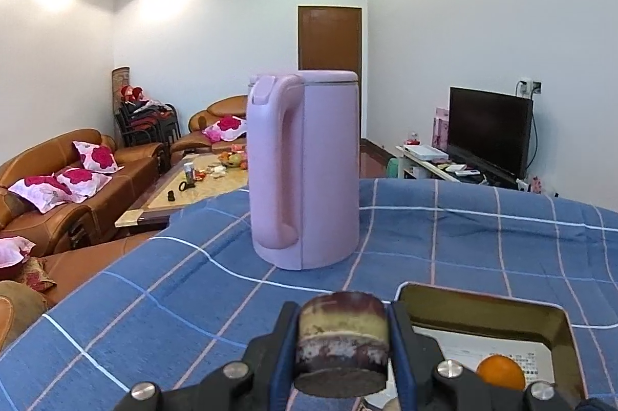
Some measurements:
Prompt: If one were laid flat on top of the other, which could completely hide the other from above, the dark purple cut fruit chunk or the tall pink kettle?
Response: The tall pink kettle.

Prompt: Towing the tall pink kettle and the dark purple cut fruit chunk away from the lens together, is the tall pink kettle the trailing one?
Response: No.

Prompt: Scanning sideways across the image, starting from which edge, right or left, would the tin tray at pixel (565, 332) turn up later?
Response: Left.

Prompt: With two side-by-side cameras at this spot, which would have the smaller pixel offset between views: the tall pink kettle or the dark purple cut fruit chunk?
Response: The tall pink kettle.

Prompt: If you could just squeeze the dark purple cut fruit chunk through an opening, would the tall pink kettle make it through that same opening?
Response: No.

